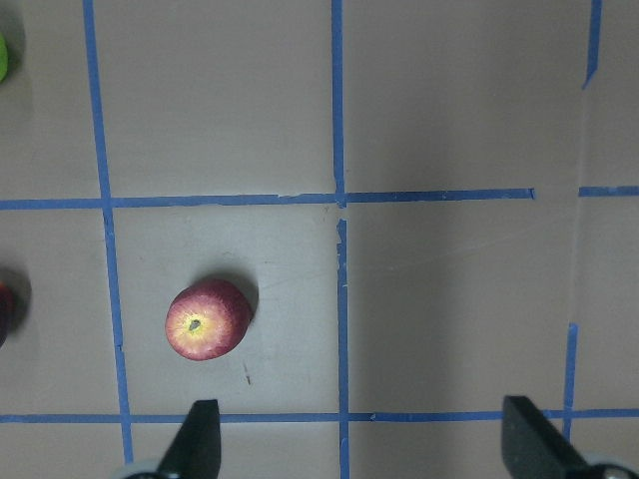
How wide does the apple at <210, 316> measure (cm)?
8.0 cm
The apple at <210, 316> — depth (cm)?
42.7 cm
